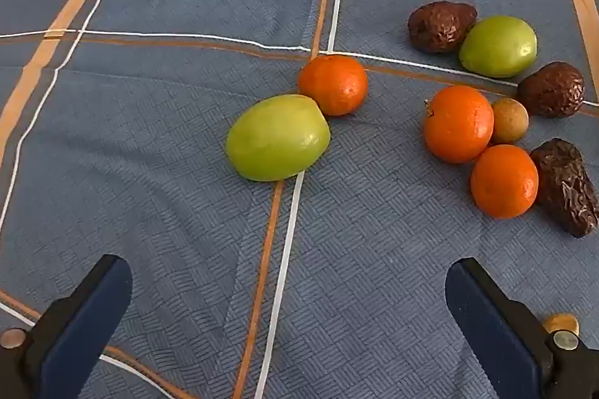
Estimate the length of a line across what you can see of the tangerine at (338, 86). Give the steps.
Real span ≈ 3.5 cm
Edge pixels: (309, 60), (360, 105)
Span in pixels = √((360 − 309)² + (105 − 60)²) = 68 px
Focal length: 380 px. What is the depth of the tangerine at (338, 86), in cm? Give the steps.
Depth = focal length × real span ÷ span in pixels = 380 × 3.5 ÷ 68 = 19.6 cm
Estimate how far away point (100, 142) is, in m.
0.212
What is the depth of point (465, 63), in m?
0.197
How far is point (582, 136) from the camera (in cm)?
17.8
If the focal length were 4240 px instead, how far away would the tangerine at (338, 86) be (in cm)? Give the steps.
Depth = focal length × real span ÷ span in pixels = 4240 × 3.5 ÷ 68 = 218.2 cm
